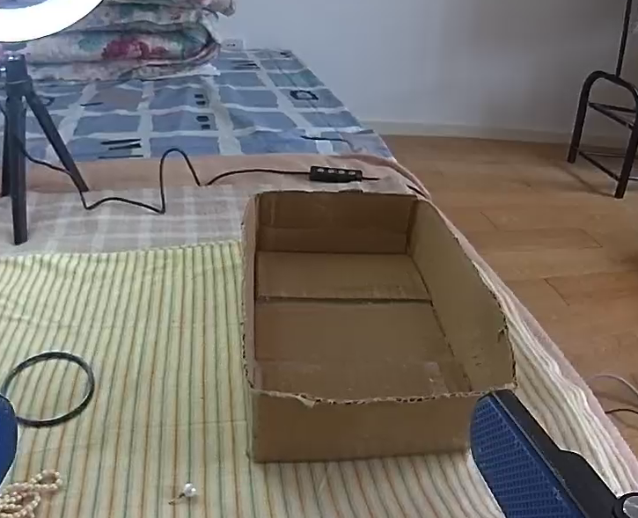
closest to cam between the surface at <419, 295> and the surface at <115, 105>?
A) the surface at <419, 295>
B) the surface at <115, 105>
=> A
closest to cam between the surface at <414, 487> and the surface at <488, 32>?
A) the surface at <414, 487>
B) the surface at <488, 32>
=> A
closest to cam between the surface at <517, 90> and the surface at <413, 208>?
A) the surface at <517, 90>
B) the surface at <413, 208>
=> B
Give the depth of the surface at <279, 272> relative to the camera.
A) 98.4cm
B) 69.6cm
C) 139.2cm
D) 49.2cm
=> D
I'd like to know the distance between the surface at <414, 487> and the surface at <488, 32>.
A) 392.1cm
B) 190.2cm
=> B
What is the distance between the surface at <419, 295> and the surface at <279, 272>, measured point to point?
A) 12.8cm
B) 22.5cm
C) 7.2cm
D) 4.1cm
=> A
